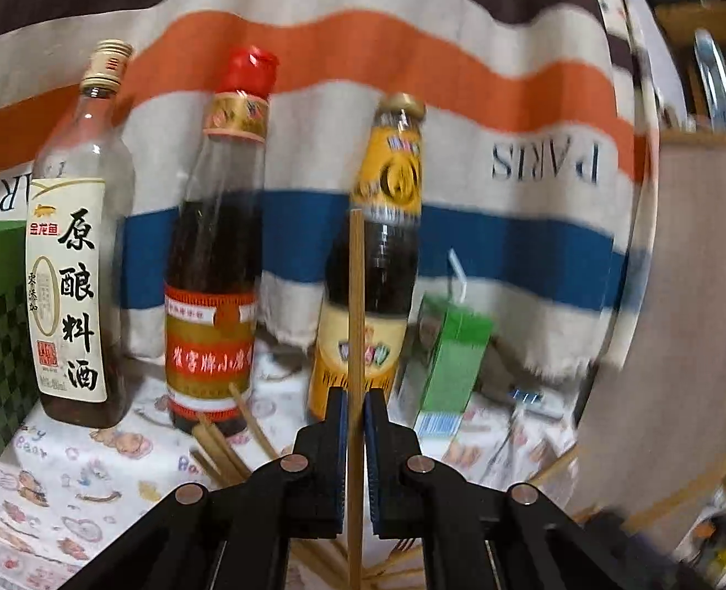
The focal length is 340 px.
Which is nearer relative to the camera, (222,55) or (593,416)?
(222,55)

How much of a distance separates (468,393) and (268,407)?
0.163 metres

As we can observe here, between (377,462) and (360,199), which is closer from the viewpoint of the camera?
(377,462)

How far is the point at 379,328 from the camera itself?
0.214 metres

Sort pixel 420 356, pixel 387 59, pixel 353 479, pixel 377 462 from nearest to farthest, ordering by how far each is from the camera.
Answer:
pixel 377 462 → pixel 353 479 → pixel 387 59 → pixel 420 356

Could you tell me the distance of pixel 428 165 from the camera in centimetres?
25.0

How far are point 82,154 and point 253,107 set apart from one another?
0.108 m

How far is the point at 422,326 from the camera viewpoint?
0.933 feet

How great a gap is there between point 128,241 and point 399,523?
222mm

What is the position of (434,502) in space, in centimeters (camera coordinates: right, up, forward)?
(1.6, -4.6, 6.4)

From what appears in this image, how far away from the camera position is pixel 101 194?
14.2 cm

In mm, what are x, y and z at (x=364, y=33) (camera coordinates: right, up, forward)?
(3, 184, 186)

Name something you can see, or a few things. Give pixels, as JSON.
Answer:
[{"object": "thin wooden chopstick", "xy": [355, 327]}]

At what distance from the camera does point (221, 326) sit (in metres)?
0.186

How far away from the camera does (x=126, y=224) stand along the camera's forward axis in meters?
0.181

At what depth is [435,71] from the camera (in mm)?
222

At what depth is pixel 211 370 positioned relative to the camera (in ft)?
0.620

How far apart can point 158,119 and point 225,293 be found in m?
0.125
